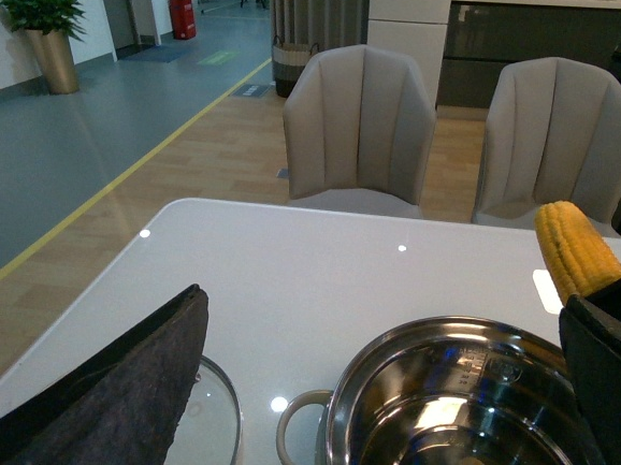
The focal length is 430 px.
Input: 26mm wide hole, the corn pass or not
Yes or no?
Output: no
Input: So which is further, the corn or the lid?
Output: the lid
